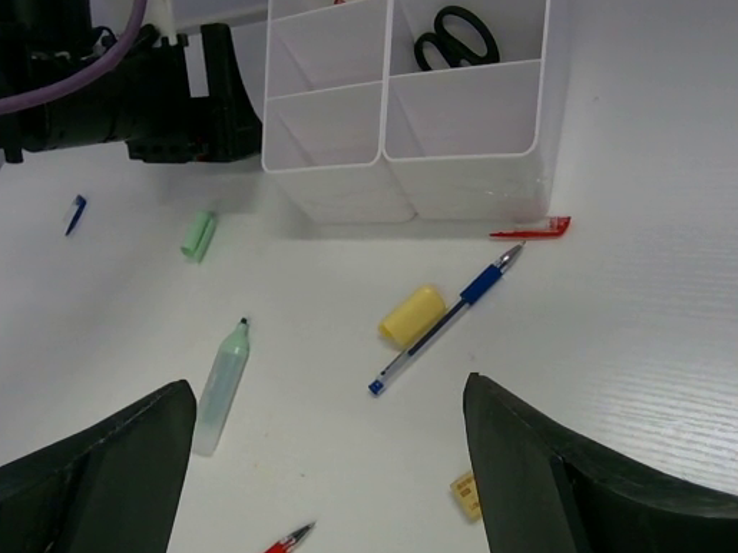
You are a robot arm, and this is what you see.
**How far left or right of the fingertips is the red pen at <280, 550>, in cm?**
3.6 centimetres to the left

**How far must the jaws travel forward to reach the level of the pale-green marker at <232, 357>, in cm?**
about 16.6 centimetres

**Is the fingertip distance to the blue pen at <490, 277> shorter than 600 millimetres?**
yes

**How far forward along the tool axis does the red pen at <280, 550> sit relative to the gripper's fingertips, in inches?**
about 1.3 inches

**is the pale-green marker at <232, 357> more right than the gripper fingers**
no

